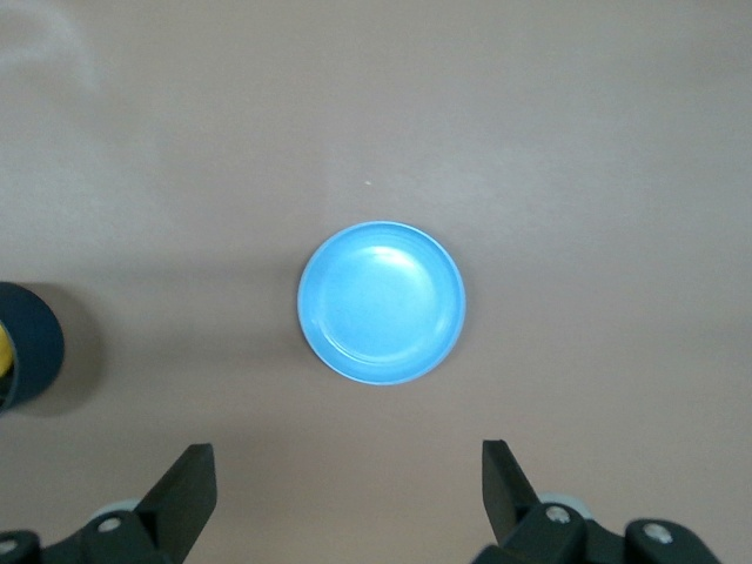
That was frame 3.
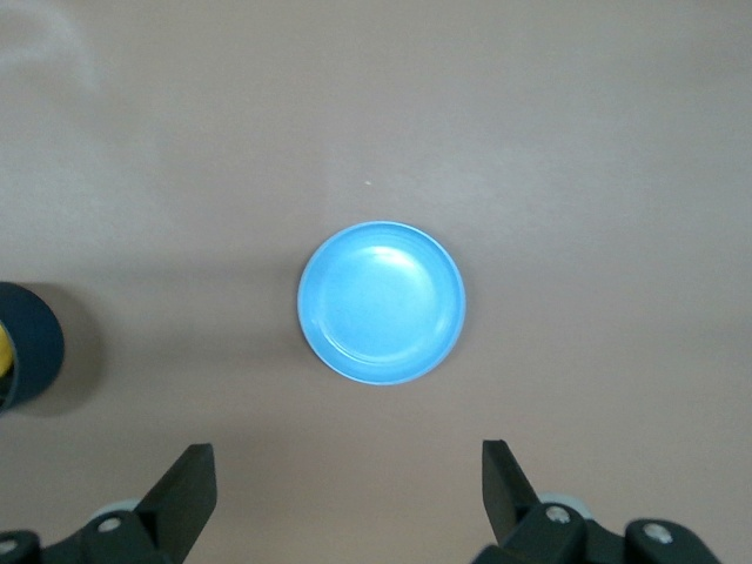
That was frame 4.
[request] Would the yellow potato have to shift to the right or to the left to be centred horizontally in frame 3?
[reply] Right
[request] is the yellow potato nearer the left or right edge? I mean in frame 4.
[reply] Left
